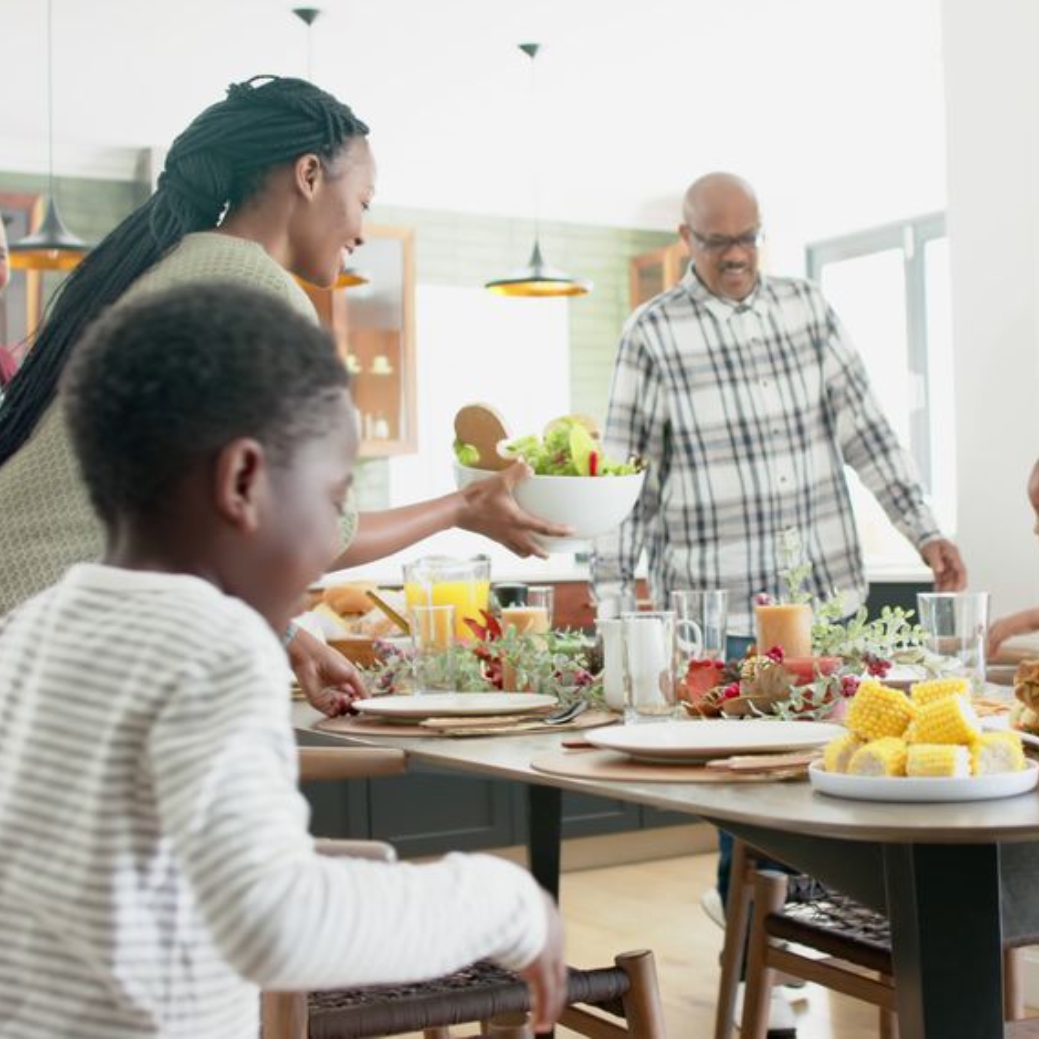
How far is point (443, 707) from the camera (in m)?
1.893
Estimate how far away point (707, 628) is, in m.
2.021
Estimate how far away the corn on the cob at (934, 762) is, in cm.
121.6
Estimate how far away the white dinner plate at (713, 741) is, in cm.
151.2
